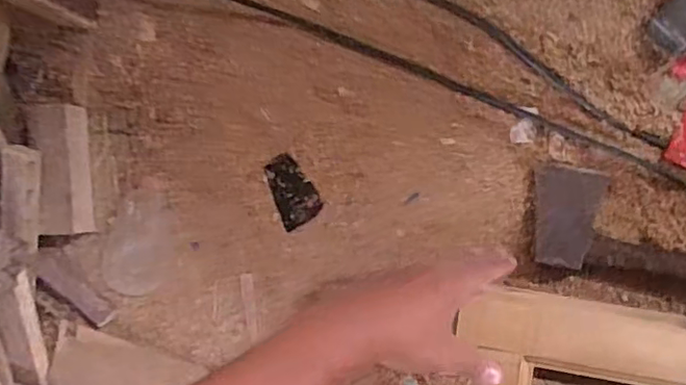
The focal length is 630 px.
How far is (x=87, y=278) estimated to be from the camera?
82.7 centimetres

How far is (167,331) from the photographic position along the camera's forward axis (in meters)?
0.80

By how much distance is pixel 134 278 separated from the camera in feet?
2.66

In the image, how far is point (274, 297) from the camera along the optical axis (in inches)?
30.40

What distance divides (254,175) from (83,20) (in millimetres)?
247

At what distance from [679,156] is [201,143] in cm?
54.5

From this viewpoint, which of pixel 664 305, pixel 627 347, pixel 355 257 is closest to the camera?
pixel 627 347

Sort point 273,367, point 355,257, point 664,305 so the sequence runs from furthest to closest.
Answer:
point 355,257 → point 664,305 → point 273,367

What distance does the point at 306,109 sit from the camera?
0.76 meters

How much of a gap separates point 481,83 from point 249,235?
12.78 inches

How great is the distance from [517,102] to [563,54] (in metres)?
0.07

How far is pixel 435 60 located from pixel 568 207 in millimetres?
224

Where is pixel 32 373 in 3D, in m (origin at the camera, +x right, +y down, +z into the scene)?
(-0.350, 0.214, 0.808)

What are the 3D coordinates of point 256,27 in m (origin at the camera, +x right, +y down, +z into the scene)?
(-0.091, -0.187, 0.783)

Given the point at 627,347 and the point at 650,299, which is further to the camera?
the point at 650,299

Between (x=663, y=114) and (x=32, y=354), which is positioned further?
(x=32, y=354)

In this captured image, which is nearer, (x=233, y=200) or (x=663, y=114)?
(x=663, y=114)

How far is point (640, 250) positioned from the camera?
612mm

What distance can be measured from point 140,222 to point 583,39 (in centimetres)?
55.0

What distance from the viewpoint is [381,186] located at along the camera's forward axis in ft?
2.40

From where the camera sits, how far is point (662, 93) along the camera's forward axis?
63.9 centimetres

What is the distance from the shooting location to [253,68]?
2.570ft

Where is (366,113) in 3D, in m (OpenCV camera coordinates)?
(0.032, -0.089, 0.743)
